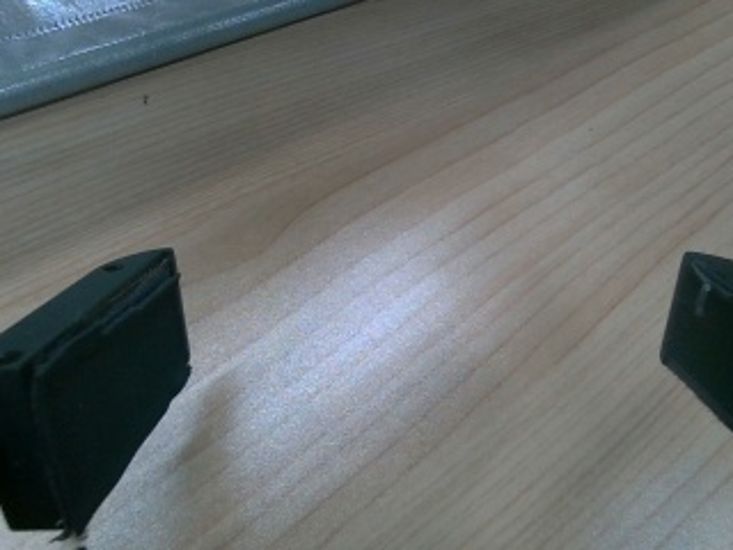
point (667, 388) camera depth - 13 cm.
Euclidean point (697, 74)–point (642, 436) - 16 cm.
point (635, 278)–point (404, 56) distance - 11 cm.
straight-line distance point (411, 301) to point (667, 388) - 7 cm.
measured depth of point (404, 56) - 18 cm.
point (411, 301) z-depth - 13 cm.
